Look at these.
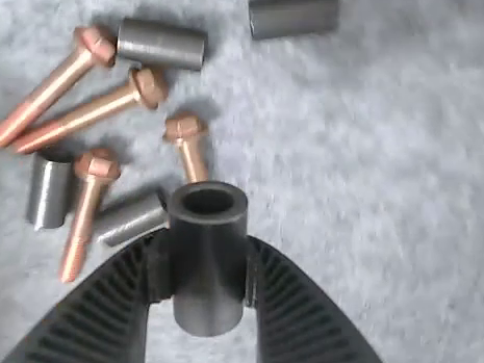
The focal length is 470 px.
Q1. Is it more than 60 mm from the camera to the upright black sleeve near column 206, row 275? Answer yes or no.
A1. Yes.

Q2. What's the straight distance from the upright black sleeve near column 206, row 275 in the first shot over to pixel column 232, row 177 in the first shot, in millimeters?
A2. Approx. 110 mm.

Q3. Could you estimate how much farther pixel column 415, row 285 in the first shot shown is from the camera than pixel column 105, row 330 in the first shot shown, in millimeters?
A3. Approx. 153 mm.

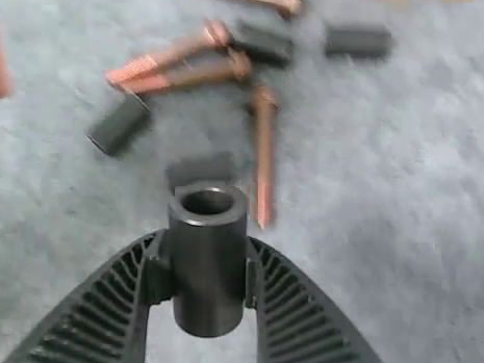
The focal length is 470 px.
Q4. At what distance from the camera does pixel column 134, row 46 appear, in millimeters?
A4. Approx. 283 mm.

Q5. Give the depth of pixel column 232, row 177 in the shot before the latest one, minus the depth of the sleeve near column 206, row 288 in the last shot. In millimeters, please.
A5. 104 mm.

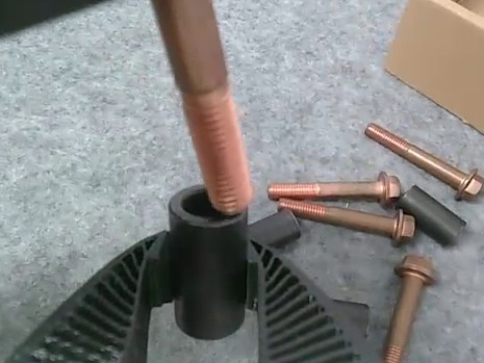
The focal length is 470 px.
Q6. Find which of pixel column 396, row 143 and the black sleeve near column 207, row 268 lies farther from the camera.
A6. Pixel column 396, row 143.

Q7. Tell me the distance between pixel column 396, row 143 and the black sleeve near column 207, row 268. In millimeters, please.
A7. Approx. 209 mm.

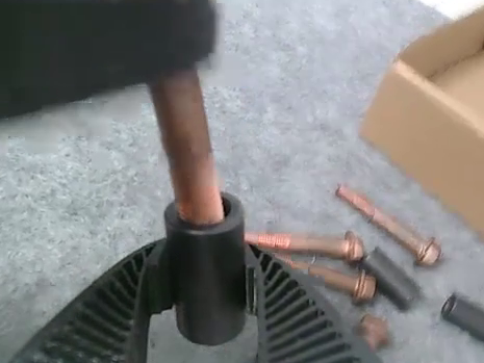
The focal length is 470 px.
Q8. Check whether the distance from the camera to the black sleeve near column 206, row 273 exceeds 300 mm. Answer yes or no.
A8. No.

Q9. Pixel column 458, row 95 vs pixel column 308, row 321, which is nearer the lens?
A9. Pixel column 308, row 321.

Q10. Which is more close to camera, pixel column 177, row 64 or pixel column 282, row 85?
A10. Pixel column 177, row 64.

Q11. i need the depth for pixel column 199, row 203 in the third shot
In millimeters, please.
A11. Approx. 126 mm.

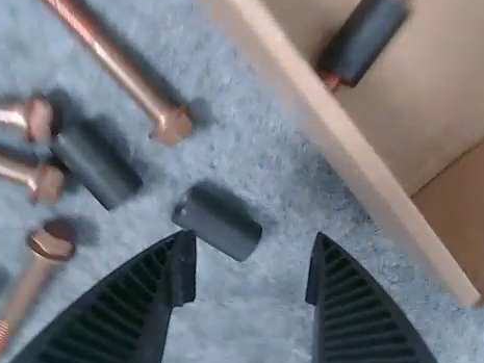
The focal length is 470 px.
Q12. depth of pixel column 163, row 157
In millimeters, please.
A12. Approx. 192 mm.

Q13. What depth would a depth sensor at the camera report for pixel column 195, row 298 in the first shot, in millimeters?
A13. Approx. 121 mm.

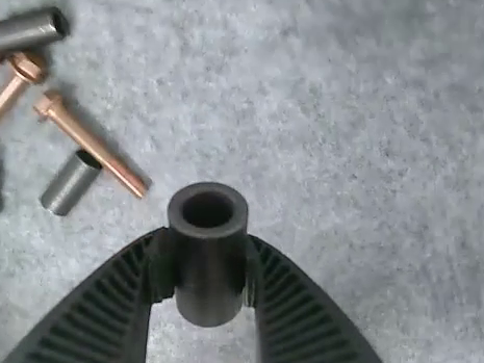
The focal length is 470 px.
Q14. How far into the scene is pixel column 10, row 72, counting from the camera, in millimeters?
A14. Approx. 253 mm.

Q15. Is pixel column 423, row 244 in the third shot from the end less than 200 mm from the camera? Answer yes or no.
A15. No.

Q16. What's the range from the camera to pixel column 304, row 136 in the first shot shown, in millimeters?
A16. Approx. 215 mm.

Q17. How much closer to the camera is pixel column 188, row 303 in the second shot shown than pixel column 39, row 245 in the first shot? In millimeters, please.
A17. 114 mm.

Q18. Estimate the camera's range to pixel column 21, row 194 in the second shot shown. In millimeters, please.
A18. Approx. 258 mm.

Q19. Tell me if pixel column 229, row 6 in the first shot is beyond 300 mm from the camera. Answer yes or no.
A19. No.

